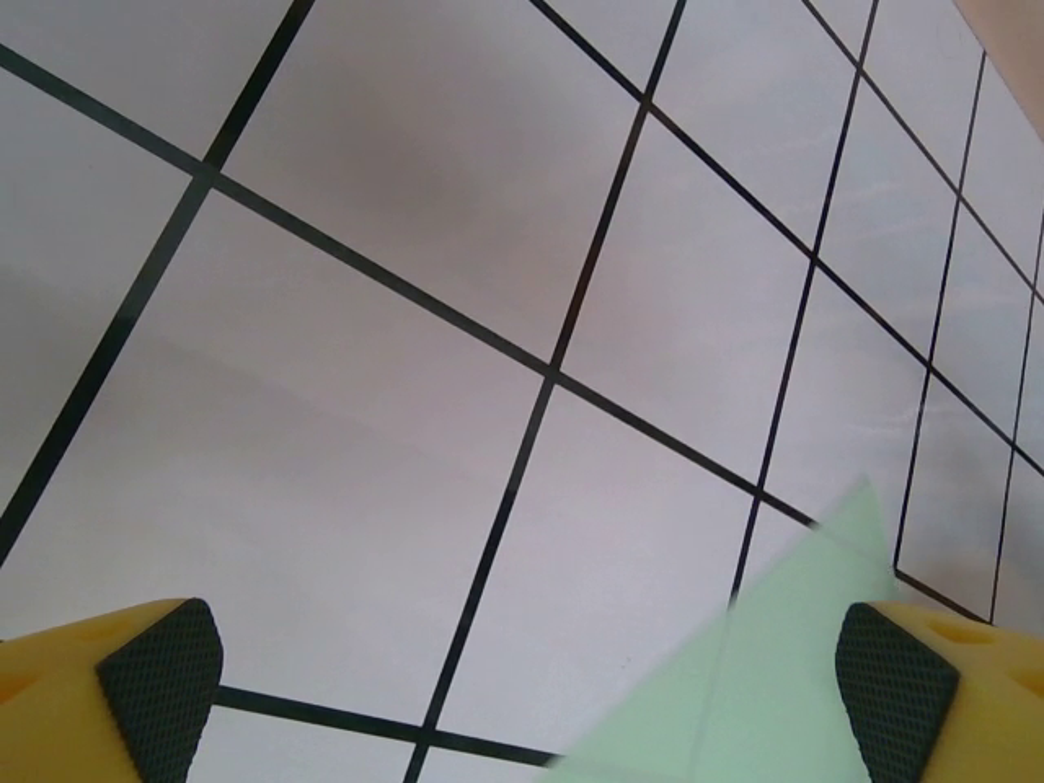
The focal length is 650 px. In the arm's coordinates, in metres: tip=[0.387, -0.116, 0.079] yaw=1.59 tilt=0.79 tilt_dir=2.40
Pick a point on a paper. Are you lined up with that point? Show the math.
Paper: at (783, 653)
Where the gripper would land if it went straight down: (355, 562)
Gap right in the picture ≈ 0.162 m
Gap up in the picture ≈ -0.049 m
Picture right, in the arm's axes = (cos(yaw), sin(yaw)) = (cos(1.59), sin(1.59)) = (-0.019, 1.000)
Picture up, in the arm's axes = (-sin(yaw), cos(yaw)) = (-1.000, -0.019)
Move = gap right * picture right + gap up * picture up = 0.162 * (-0.019, 1.000) + (-0.049) * (-1.000, -0.019) = (0.046, 0.163) m
Goal = tip + move = (0.387, -0.116) + (0.046, 0.163) = (0.433, 0.047) m
Length of the move = sqrt(0.046^2 + 0.163^2) = 0.169 m
Lined up (within 0.02 m)? 0.169 >= 0.02, so no
